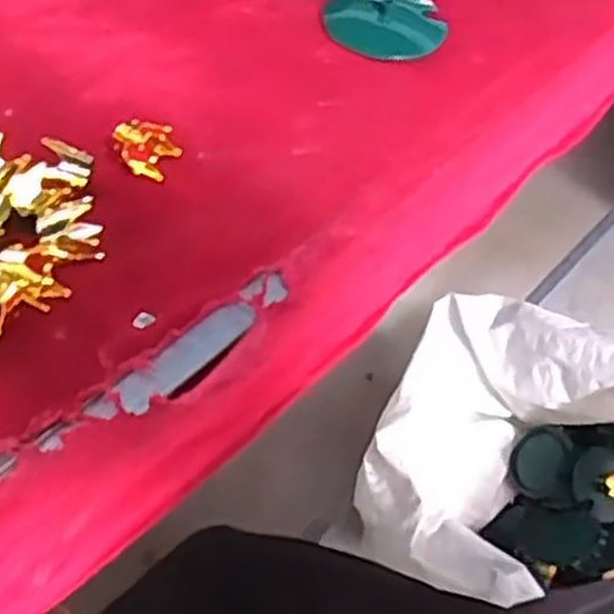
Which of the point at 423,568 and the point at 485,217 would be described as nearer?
the point at 485,217

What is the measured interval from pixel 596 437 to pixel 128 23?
27.62 inches

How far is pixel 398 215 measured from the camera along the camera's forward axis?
43.9 centimetres

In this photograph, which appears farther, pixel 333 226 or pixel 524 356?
pixel 524 356

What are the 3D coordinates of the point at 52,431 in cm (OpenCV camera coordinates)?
(-9.9, 4.9, 33.0)

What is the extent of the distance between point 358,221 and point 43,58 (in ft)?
0.699

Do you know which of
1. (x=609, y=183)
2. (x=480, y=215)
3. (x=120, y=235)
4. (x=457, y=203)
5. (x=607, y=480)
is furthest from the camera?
(x=609, y=183)

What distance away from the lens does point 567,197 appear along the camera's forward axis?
147.7 cm

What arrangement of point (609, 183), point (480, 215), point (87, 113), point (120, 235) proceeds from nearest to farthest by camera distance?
point (120, 235) < point (87, 113) < point (480, 215) < point (609, 183)

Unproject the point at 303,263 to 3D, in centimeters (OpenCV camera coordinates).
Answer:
(-0.2, -2.1, 40.3)

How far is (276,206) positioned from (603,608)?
0.774 feet

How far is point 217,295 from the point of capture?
389mm

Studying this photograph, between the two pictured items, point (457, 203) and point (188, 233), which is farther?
point (457, 203)

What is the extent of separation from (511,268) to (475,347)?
61.2 cm

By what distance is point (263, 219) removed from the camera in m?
0.422

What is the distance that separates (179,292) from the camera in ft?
1.269

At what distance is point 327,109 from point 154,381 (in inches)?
7.92

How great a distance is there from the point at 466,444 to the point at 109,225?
61.2 cm

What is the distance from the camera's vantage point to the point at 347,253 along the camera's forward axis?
416mm

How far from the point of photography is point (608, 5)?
0.582m

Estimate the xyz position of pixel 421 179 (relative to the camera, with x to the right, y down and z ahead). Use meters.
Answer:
(0.060, -0.067, 0.447)

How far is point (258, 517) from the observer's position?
3.895 feet

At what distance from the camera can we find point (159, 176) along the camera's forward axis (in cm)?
42.5
